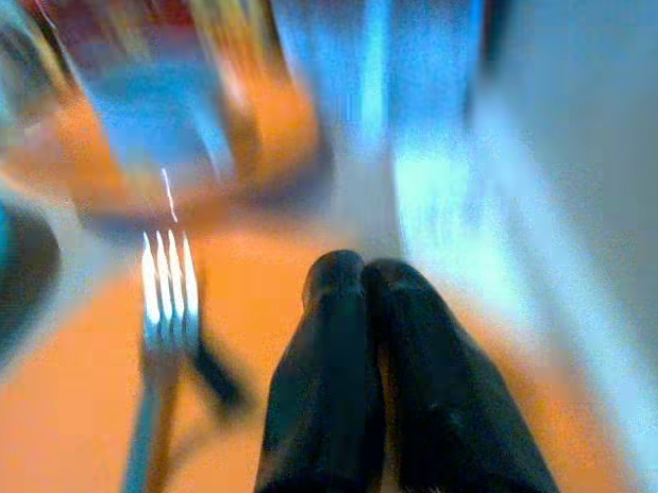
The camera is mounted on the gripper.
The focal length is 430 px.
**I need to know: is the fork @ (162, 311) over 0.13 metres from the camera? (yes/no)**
yes

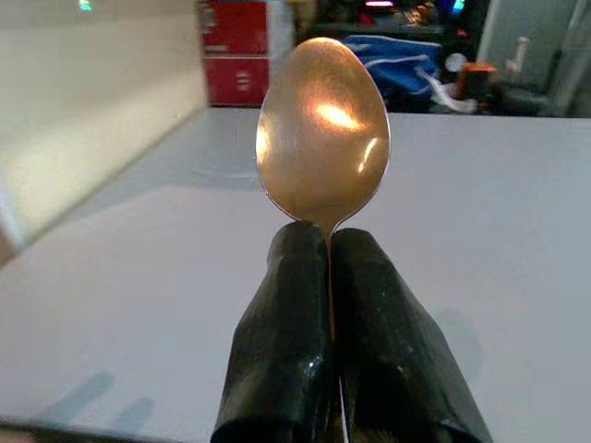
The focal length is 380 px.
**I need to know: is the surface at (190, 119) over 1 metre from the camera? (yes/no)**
no

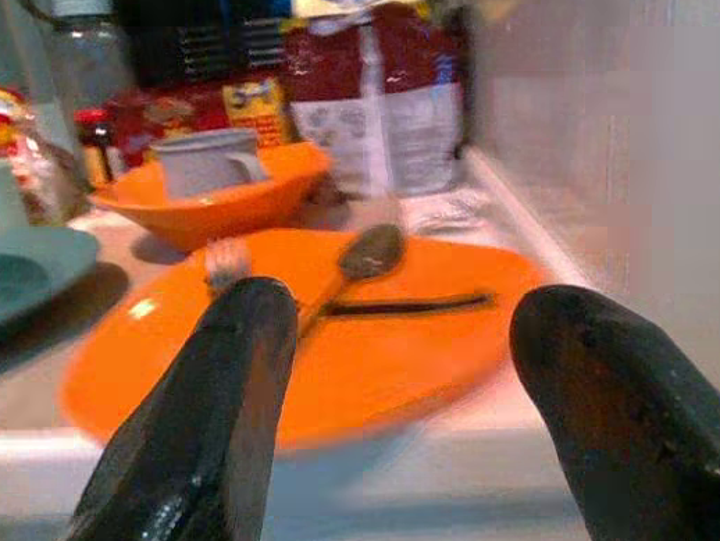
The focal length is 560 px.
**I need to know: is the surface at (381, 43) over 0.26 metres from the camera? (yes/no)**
yes

